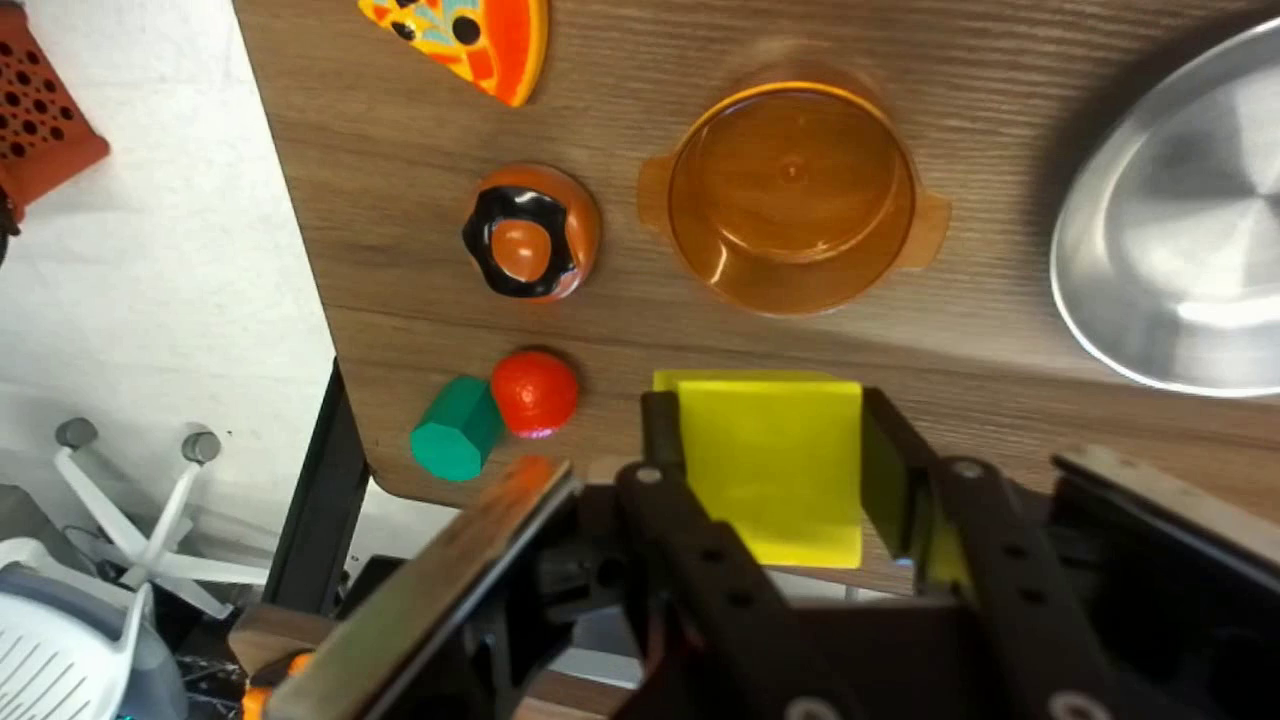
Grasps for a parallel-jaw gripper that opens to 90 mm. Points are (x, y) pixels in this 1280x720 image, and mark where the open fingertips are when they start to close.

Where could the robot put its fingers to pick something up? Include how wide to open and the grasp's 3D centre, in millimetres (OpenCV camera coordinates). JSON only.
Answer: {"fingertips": [[463, 162], [611, 283]], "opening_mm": 80, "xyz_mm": [-42, -58, 313]}

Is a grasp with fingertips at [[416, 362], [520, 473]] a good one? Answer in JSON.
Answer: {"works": true}

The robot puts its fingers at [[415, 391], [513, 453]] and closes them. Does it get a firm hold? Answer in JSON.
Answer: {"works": true}

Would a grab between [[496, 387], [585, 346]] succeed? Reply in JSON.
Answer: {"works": true}

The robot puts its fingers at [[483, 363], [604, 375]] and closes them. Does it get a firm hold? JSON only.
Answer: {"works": true}

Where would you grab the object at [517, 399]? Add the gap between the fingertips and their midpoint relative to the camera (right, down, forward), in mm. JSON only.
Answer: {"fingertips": [[486, 341], [599, 404]], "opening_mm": 63, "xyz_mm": [-46, 7, 358]}

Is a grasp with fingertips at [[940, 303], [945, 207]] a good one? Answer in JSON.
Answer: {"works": false, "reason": "finger_hits_object"}

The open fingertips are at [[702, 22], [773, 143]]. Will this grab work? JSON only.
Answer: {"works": true}

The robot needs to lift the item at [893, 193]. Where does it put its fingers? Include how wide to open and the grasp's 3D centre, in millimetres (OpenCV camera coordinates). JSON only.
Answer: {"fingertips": [[684, 285], [772, 218]], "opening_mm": 48, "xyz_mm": [36, -43, 297]}

